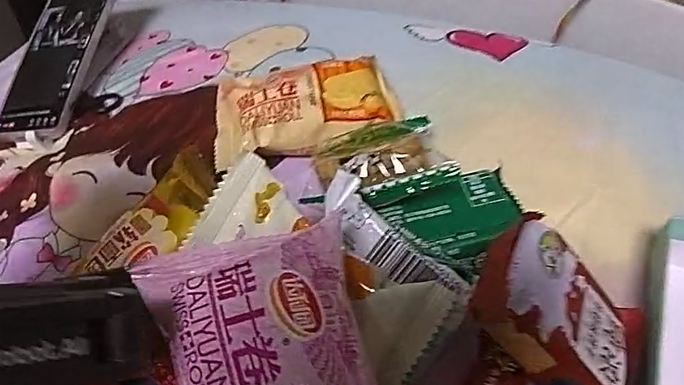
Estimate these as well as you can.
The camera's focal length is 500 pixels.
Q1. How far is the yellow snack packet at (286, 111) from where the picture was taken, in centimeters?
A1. 24.5

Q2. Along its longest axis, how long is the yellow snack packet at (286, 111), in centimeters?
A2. 9.4

